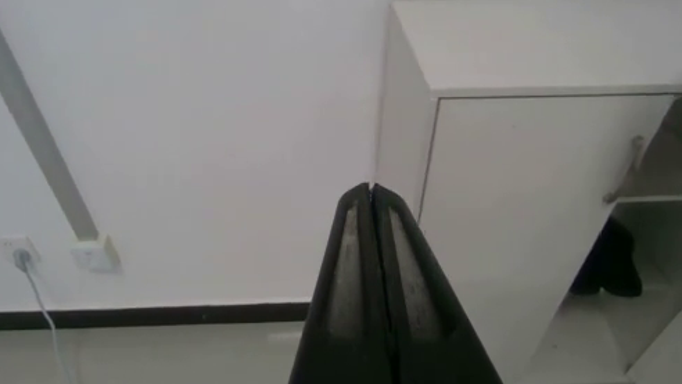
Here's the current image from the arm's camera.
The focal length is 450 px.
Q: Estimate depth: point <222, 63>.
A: About 29.1 in.
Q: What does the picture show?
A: A dark two-fingered gripper points toward a white wall and a white cabinet with a partly open door, with a black item on a shelf inside and wall sockets on the left.
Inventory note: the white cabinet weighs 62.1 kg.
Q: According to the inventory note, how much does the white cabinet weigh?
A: The white cabinet weighs 62.1 kg.
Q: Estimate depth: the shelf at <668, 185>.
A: About 27.5 in.
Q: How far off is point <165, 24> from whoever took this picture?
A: About 27.4 in.
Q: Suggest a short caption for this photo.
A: Gripper facing a white cabinet
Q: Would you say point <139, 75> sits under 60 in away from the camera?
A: Yes.
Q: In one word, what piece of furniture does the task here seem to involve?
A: Cabinet
